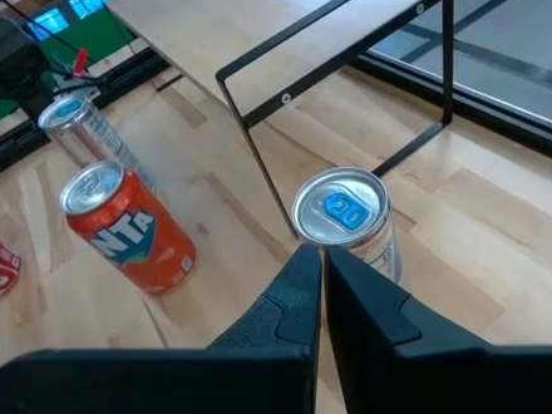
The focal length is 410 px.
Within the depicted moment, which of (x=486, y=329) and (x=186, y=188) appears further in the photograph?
(x=186, y=188)

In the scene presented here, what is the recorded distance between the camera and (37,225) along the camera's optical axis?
0.525 meters

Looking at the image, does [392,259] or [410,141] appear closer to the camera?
[392,259]

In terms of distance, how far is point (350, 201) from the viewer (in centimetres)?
21.3

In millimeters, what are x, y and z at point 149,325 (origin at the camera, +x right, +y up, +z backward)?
(-113, -106, -373)

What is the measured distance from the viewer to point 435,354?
2.15 inches

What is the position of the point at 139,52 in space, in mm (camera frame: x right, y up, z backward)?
(-241, 275, -724)

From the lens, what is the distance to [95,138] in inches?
15.88

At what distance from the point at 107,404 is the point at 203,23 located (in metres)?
0.417

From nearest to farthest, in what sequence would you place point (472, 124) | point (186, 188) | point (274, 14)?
point (274, 14) → point (472, 124) → point (186, 188)

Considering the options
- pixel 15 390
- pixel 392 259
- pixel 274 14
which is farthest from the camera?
pixel 274 14

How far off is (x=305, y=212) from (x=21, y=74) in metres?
0.569

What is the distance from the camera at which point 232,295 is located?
0.364 m

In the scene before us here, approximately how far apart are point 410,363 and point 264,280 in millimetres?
316

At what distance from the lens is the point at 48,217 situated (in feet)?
1.735

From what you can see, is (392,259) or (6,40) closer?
(392,259)

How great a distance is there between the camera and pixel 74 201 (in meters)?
0.314

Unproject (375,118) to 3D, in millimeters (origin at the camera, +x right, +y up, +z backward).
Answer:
(111, 99, -450)

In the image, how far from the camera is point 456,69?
5.616 feet

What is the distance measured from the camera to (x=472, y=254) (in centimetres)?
31.5

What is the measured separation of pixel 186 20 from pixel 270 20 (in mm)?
109

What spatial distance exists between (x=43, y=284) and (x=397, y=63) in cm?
47.2

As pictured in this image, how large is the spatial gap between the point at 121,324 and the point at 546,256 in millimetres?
361
